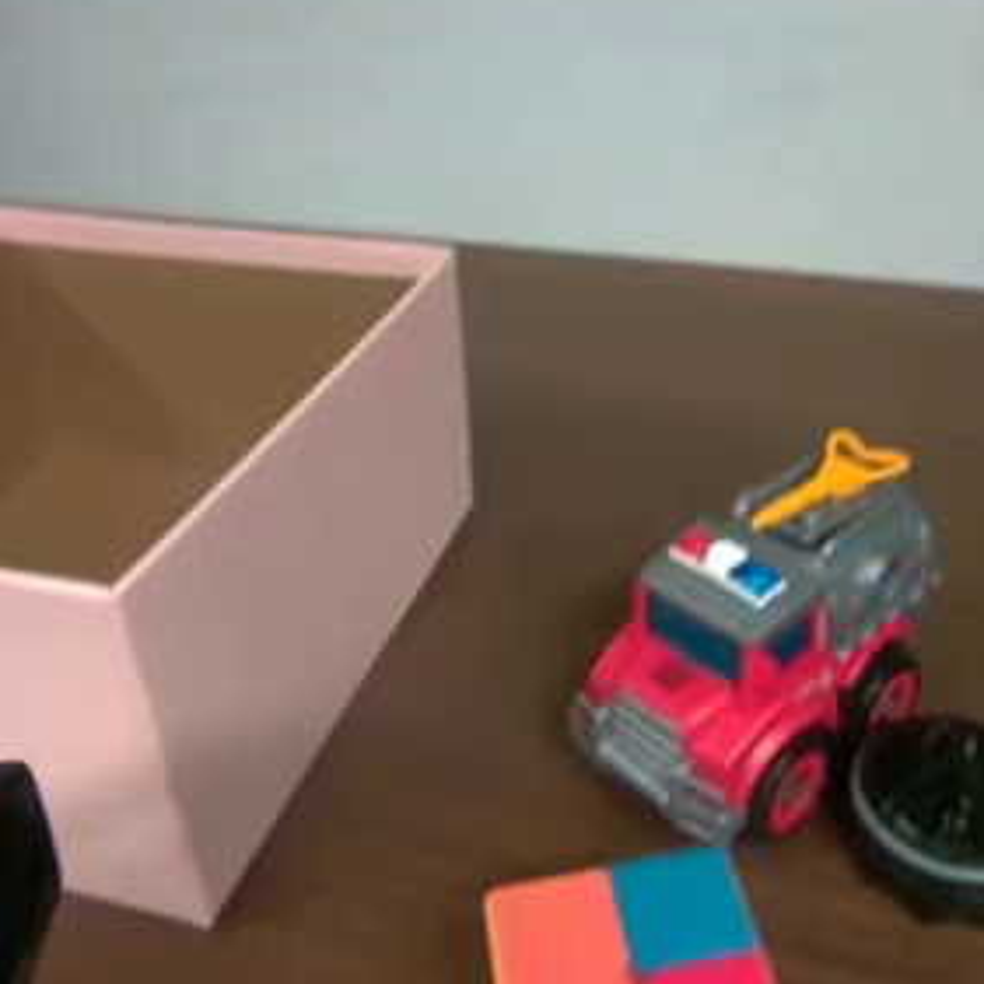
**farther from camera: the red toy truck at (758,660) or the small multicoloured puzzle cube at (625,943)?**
red toy truck

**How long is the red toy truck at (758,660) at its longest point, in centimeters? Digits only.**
10.7

